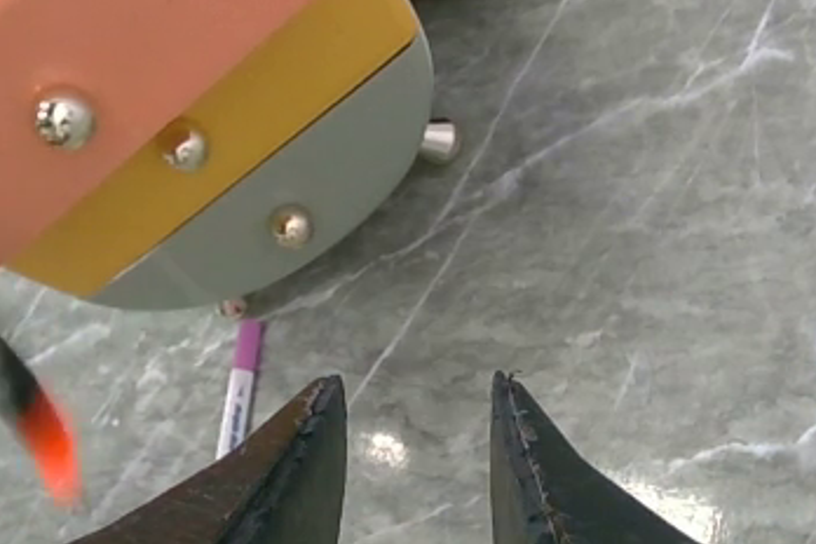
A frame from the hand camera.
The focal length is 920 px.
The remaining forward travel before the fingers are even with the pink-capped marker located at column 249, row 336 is 23cm.
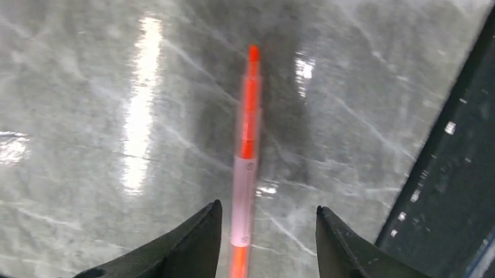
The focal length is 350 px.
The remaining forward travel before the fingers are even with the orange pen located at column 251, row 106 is 3cm.
